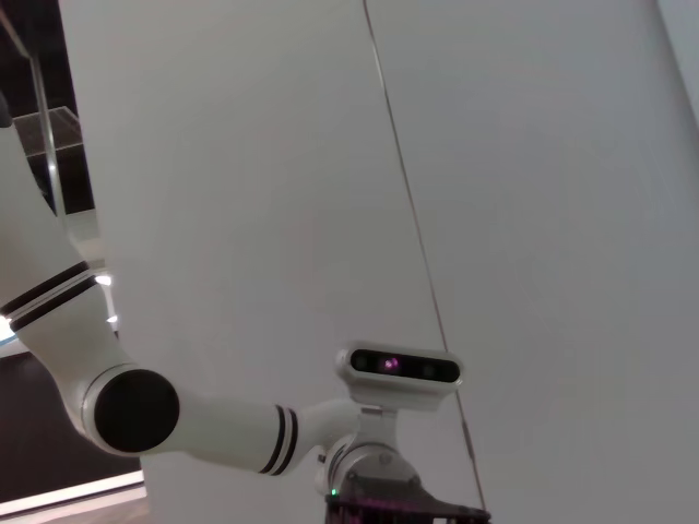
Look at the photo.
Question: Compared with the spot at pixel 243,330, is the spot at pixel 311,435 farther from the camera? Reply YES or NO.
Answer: NO

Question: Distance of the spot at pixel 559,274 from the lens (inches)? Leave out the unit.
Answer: 32.2

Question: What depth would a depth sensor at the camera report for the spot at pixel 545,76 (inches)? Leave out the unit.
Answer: 32.7

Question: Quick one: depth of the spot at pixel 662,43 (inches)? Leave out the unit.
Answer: 32.5

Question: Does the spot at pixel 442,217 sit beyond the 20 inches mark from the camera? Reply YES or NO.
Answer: YES

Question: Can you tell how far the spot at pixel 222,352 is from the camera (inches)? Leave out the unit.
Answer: 32.6

